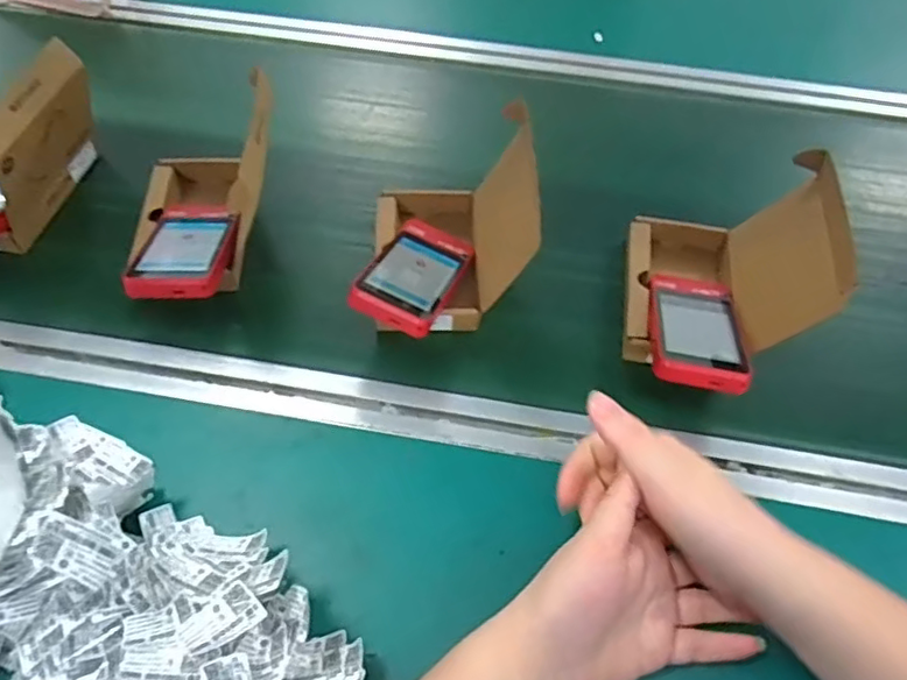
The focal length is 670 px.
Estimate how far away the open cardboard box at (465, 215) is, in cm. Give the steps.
Endpoints: (375, 253), (533, 139)
Real size ≈ 15.2 cm
Size in pixels = √((533 − 375)² + (253 − 139)²) = 195 px
Distance from the camera = focal length × real size / size in pixels = 670 × 15.2 / 195 = 52.2 cm
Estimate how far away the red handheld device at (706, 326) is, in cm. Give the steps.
Endpoints: (699, 279), (699, 388)
Real size ≈ 8.0 cm
Size in pixels = 388 − 279 = 109 px
Distance from the camera = focal length × real size / size in pixels = 670 × 8.0 / 109 = 49.2 cm
